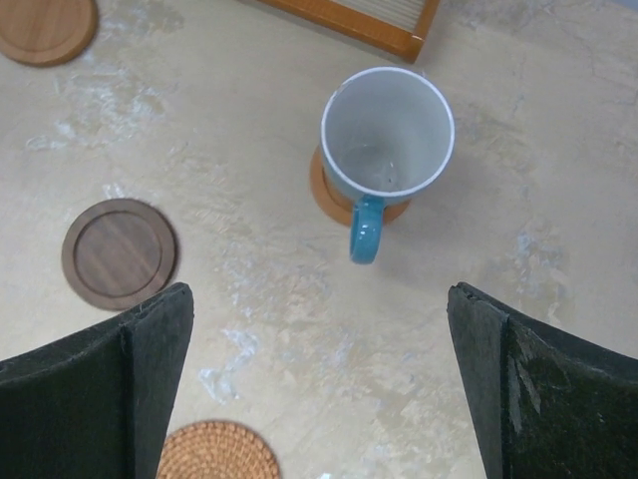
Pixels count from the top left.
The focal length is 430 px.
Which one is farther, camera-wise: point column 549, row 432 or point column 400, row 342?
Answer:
point column 400, row 342
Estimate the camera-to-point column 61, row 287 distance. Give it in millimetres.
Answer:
345
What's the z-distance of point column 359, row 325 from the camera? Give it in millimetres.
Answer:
352
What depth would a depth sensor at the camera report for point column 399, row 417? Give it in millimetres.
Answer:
343
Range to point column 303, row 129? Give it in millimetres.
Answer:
374
